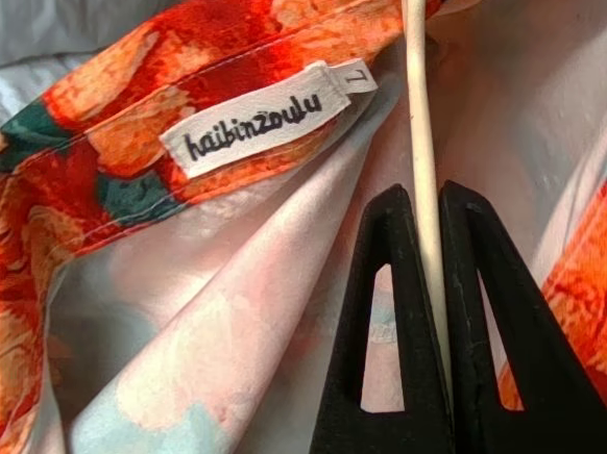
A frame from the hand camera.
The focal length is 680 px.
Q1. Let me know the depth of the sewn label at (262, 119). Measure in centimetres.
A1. 16.7 cm

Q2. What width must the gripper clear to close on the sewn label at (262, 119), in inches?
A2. 0.6 in

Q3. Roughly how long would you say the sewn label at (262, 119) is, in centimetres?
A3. 5.5 cm

